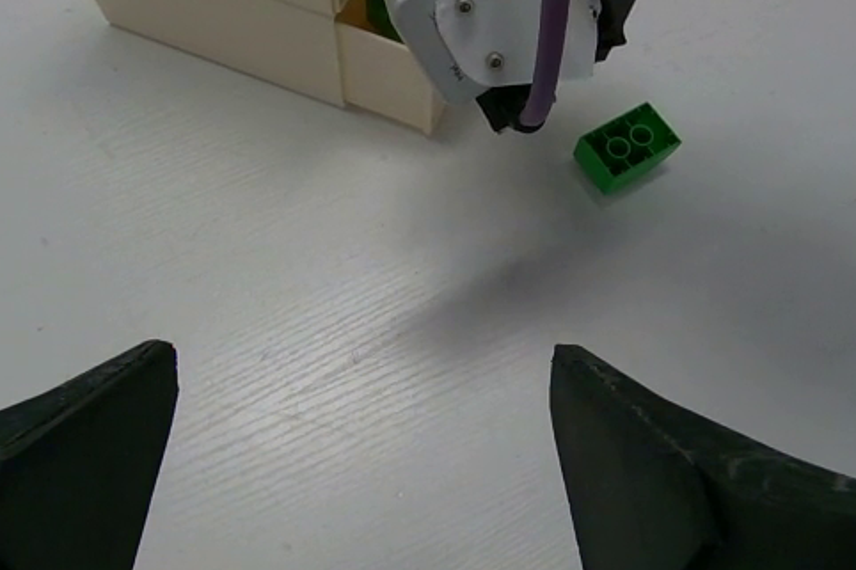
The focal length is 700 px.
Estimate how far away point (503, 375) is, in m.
0.364
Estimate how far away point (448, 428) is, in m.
0.356
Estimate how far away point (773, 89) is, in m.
0.422
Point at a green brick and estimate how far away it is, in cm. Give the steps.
Pixel: (636, 141)
Opposite edges: (587, 173), (665, 121)
Span in the image = √((665 − 587)² + (173 − 121)²) = 94 px
Real span ≈ 5.3 cm
Depth = focal length × real span / span in the image = 700 × 5.3 / 94 = 39.5 cm
